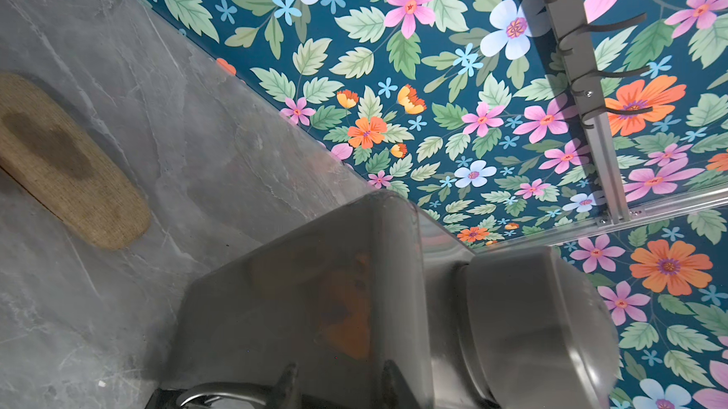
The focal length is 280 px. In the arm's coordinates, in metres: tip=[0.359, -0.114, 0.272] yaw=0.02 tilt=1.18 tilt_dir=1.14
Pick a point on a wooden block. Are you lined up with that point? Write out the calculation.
Wooden block: at (33, 139)
Where the gripper would land if lowered straight down: (136, 384)
Error right in the image ≈ -0.131 m
Error up in the image ≈ 0.160 m
Image right, in the arm's axes = (cos(yaw), sin(yaw)) = (cos(0.02), sin(0.02)) = (1.000, 0.020)
Image up, in the arm's axes = (-sin(yaw), cos(yaw)) = (-0.020, 1.000)
Move = error right * image right + error up * image up = -0.131 * (1.000, 0.020) + 0.160 * (-0.020, 1.000) = (-0.134, 0.157) m
Goal = tip + move = (0.359, -0.114) + (-0.134, 0.157) = (0.225, 0.043) m
Distance to move = sqrt((-0.134)^2 + 0.157^2) = 0.206 m
Lined up (within 0.02 m)? 0.206 >= 0.02, so no
